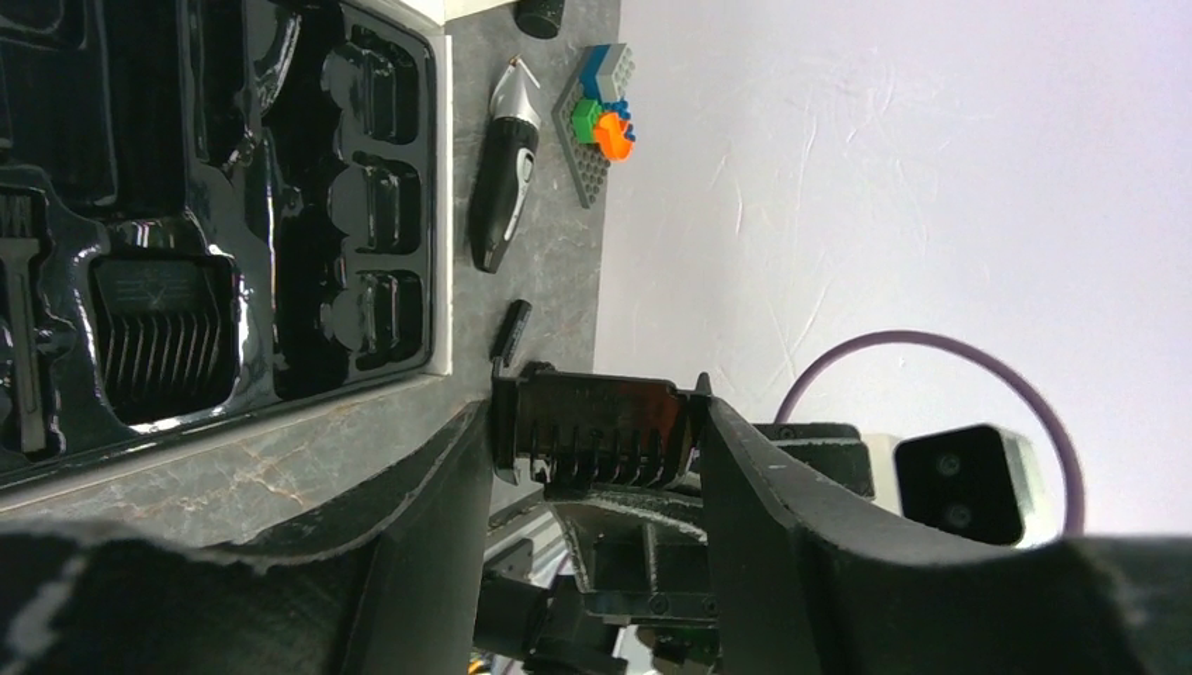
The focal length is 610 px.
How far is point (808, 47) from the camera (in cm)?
72.6
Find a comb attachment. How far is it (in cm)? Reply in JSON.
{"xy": [596, 429], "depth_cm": 13.9}
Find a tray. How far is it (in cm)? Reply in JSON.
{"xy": [287, 211], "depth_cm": 30.2}
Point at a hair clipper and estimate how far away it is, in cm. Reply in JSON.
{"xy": [503, 175], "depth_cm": 48.3}
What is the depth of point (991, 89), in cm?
66.2
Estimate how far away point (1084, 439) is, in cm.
64.2
